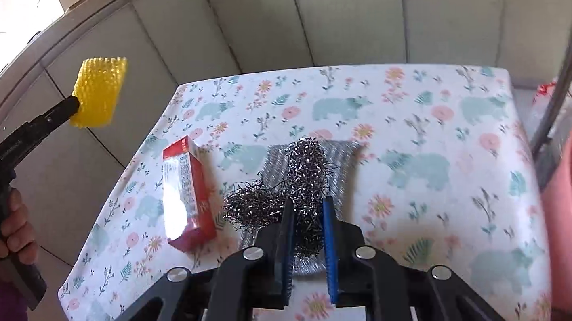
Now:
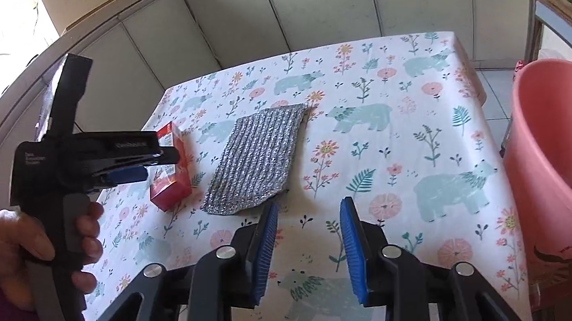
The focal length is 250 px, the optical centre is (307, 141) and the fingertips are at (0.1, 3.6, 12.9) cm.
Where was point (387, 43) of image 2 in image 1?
[442, 74]
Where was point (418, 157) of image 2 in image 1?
[475, 227]
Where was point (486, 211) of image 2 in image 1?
[527, 292]
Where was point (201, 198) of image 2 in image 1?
[229, 245]
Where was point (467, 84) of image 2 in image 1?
[524, 143]
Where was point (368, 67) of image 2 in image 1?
[422, 102]
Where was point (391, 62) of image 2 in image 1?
[446, 99]
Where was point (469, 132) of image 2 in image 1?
[524, 206]
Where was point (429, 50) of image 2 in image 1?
[485, 89]
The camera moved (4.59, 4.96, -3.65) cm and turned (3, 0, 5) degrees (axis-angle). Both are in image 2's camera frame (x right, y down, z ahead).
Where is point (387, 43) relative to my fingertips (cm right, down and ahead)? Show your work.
Match in image 1: (442, 74)
Lens distortion: too large to triangulate
Estimated depth ≈ 29.7 cm
Right of the camera ≈ 10.5 cm
Down from the camera ≈ -12.9 cm
From the fingertips = (right, down, depth) − fingertips = (10.5, -12.9, 29.7) − (0.1, 3.6, 12.9) = (10.4, -16.5, 16.8) cm
Is that point where the fingertips would close? no
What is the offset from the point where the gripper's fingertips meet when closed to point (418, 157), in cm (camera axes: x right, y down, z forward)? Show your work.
Match in image 1: (475, 227)
Lens distortion: too large to triangulate
Estimated depth ≈ 18.3 cm
Right of the camera ≈ 8.7 cm
Down from the camera ≈ 1.2 cm
From the fingertips = (right, down, depth) − fingertips = (8.7, 1.2, 18.3) − (0.1, 3.6, 12.9) = (8.6, -2.4, 5.4) cm
Is that point where the fingertips would close? no
